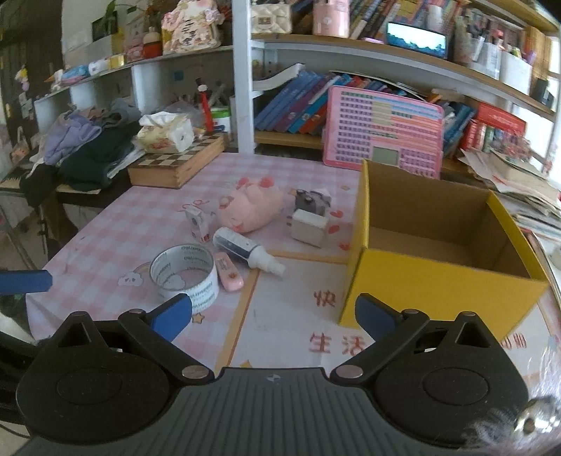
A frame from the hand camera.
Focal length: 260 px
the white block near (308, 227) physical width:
2.1 inches
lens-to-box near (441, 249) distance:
15.2 inches
